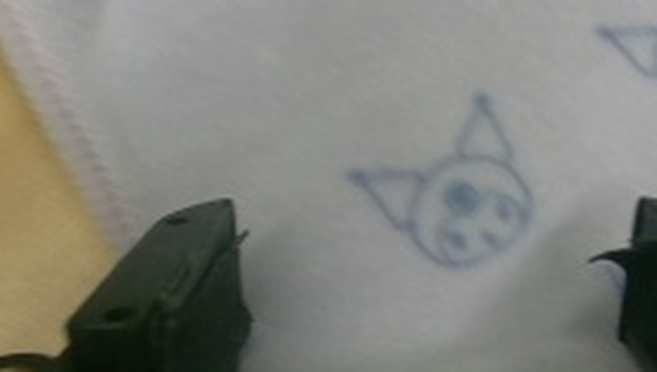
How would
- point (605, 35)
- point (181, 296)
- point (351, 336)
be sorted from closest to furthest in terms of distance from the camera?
point (181, 296) → point (351, 336) → point (605, 35)

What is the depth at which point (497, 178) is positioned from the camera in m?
0.108

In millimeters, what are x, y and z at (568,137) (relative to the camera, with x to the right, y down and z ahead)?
(40, -8, 111)

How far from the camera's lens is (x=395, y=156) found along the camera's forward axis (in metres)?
0.109

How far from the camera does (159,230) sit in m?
0.091

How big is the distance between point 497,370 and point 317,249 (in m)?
0.032

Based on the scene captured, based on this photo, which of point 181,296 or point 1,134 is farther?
point 1,134

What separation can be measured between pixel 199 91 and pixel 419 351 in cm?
5.3

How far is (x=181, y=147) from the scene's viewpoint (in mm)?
107

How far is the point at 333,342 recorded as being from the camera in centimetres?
9.8

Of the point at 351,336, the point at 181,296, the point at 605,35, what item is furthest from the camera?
the point at 605,35

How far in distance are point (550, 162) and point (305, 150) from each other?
0.132ft

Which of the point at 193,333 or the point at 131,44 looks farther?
the point at 131,44

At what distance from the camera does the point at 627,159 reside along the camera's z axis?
0.110 m

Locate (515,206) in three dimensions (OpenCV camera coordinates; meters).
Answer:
(0.030, 0.003, 0.106)

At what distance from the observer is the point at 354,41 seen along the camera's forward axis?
11.6cm

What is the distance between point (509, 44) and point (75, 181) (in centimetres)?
7.8

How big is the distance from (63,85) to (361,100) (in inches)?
2.10

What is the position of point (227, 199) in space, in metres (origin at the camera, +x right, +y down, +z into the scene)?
(-0.014, 0.002, 0.099)

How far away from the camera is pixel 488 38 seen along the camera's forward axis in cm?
11.9

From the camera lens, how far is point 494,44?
4.65 inches
